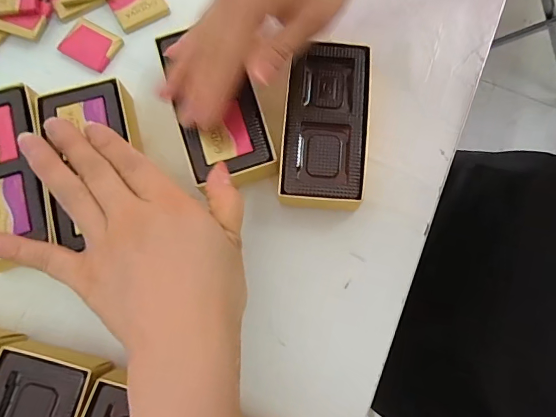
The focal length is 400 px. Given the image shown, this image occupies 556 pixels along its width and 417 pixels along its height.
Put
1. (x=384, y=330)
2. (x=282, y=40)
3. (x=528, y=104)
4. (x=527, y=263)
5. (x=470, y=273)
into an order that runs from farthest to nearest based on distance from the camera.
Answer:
(x=528, y=104), (x=470, y=273), (x=527, y=263), (x=384, y=330), (x=282, y=40)

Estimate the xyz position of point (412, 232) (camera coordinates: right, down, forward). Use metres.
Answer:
(0.096, 0.017, 0.280)

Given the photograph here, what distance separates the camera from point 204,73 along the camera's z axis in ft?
0.799

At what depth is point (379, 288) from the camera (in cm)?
27.3

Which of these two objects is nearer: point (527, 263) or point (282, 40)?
point (282, 40)

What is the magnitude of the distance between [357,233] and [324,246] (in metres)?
0.025

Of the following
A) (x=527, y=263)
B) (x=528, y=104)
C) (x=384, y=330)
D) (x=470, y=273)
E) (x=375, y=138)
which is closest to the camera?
(x=384, y=330)

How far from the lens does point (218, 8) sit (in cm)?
23.1

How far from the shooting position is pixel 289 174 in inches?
10.41

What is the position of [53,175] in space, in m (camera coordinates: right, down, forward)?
(-0.127, -0.019, 0.237)

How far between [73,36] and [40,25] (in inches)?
1.01

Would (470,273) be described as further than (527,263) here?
Yes

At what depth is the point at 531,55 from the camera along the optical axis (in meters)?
1.048

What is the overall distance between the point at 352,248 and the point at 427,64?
0.520 ft

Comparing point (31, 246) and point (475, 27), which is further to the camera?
point (475, 27)

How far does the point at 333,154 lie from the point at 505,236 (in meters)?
0.200

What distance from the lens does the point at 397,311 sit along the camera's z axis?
26.8 cm

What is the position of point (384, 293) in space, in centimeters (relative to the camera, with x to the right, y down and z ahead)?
(7.3, 5.8, 27.2)

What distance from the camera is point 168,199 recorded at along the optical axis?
234 mm

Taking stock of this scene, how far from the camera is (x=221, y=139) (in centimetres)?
27.0

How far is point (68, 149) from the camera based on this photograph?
0.247 m

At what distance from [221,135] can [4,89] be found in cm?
15.0

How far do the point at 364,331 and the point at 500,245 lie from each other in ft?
0.578
